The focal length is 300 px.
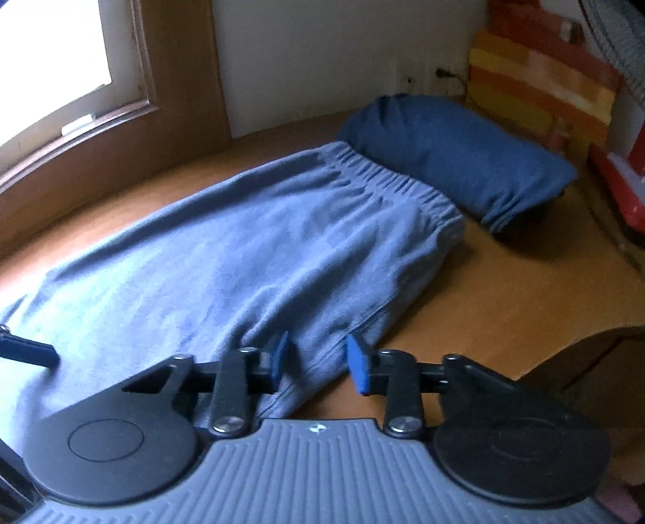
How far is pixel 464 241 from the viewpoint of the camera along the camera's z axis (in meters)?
0.202

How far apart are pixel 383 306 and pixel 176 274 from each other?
0.410ft

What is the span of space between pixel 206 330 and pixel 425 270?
0.128 metres

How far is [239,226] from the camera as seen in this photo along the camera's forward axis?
7.84 inches

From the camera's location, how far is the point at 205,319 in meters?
0.148

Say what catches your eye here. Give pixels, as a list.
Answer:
- dark blue folded garment [456, 157]

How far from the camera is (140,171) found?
0.326 metres

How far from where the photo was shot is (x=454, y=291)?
0.548 feet

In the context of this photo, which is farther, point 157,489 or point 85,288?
point 85,288

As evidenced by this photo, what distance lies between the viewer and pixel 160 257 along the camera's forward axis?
0.180 metres

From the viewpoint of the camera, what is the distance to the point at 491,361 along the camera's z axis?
13.2cm

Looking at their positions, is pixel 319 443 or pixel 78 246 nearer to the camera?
pixel 319 443

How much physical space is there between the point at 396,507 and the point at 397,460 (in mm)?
10

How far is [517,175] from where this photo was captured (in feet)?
0.658

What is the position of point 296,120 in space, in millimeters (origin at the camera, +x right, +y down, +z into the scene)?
(-47, -236, 405)

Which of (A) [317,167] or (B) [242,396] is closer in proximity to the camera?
(B) [242,396]

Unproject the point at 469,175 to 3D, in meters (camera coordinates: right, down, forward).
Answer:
(0.119, -0.086, 0.223)

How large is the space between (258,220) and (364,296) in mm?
95
